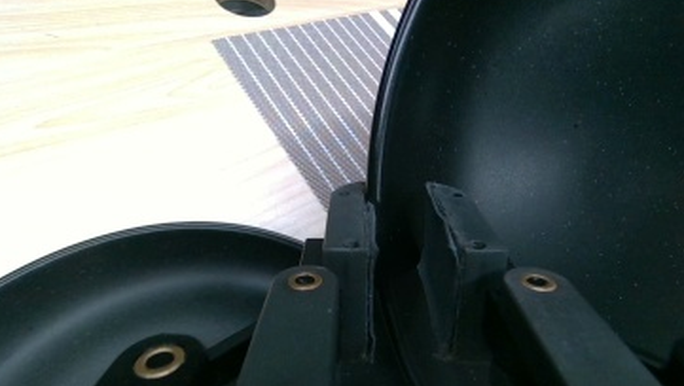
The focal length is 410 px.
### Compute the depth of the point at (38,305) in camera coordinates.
16.0cm

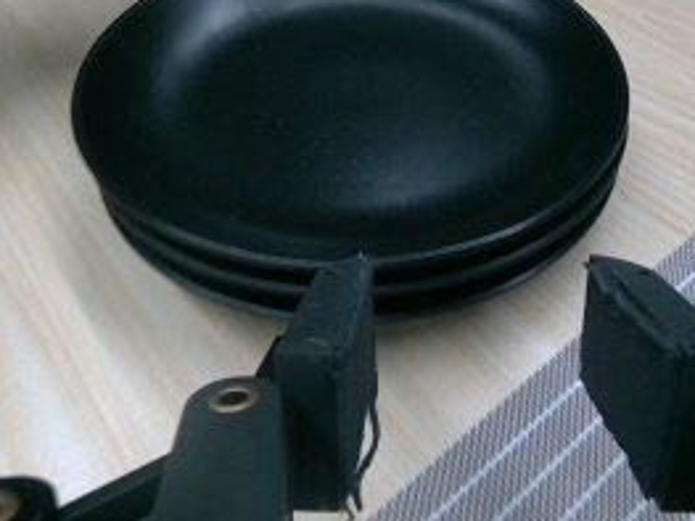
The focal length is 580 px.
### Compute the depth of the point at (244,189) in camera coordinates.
23.0cm

